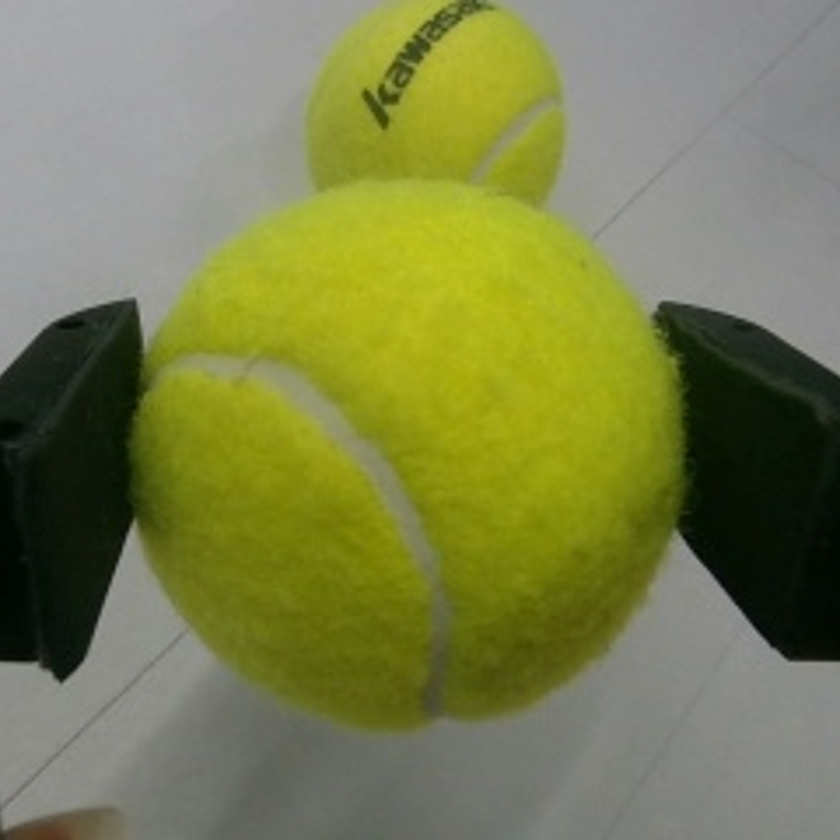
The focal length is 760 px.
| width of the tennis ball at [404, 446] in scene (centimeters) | 6.7 |
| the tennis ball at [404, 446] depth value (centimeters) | 7.7 |
